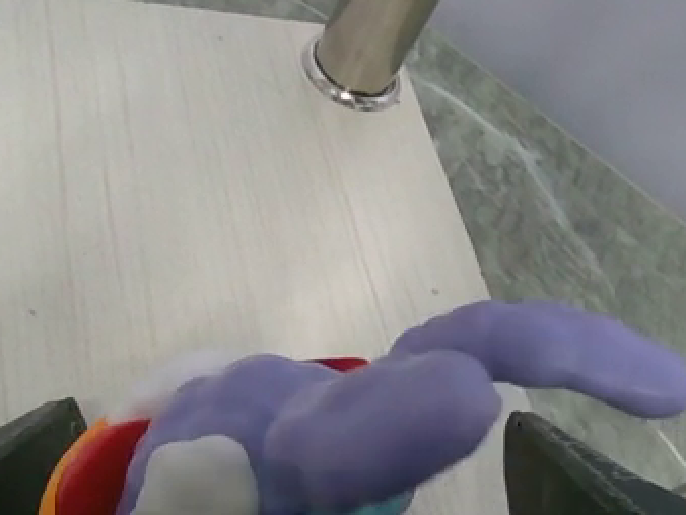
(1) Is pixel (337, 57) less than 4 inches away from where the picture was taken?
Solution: no
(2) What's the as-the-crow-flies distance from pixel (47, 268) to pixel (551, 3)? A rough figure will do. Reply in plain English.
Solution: Just about 12 inches.
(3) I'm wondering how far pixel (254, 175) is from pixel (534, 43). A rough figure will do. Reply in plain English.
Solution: It's about 10 inches.
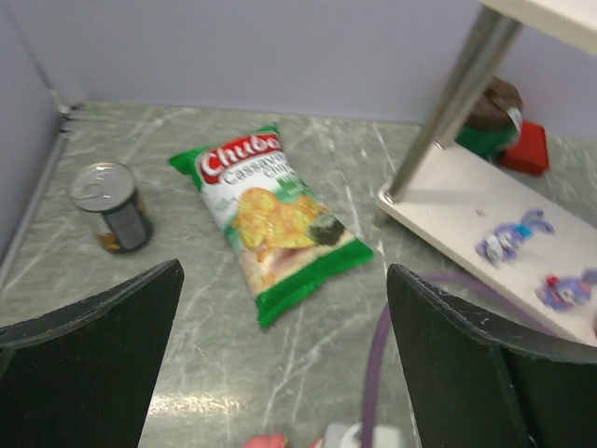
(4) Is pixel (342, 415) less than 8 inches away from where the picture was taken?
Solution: no
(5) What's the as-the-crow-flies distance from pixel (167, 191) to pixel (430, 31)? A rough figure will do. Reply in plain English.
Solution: Just about 19 inches.
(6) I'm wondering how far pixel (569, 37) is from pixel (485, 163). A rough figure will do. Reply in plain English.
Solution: It's about 13 inches.
